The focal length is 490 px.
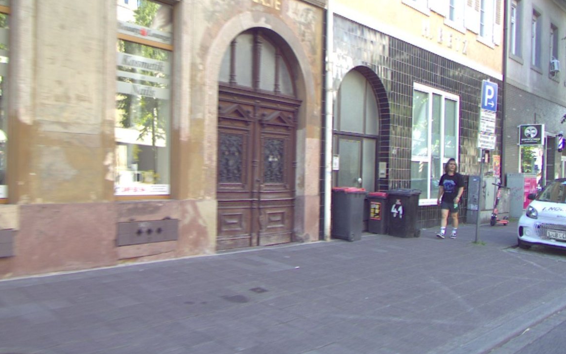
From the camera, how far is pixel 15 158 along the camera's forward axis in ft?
17.5

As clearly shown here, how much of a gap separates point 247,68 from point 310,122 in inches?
69.3

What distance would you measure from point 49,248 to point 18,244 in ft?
1.26

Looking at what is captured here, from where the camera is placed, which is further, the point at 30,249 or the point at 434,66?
the point at 434,66

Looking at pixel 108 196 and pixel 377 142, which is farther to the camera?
pixel 377 142

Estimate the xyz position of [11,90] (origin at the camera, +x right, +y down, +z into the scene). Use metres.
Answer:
(-3.22, -1.00, 5.37)

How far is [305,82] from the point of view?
31.4 ft

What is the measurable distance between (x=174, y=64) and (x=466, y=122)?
10.5 metres

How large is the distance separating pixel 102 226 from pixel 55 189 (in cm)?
83

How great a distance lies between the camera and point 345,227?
33.7 feet

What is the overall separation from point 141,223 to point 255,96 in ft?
10.7

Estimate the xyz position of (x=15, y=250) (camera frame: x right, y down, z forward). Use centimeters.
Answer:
(-311, 84, 528)

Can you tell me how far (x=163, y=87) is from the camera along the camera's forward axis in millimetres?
7401

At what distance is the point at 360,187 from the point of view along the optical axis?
10.3m

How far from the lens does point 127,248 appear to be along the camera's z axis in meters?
6.49

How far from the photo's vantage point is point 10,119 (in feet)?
17.7

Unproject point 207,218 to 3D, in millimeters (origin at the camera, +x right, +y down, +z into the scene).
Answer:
(-1200, 631, 7612)

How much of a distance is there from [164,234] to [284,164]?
3.26 m

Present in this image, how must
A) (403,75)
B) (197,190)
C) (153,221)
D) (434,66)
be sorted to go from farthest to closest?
(434,66) > (403,75) > (197,190) > (153,221)

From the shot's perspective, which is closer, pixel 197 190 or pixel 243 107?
pixel 197 190

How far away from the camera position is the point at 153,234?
6817 mm

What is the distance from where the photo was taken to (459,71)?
1481 cm

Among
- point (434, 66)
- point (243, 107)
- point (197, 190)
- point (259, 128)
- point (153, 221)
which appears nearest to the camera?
point (153, 221)
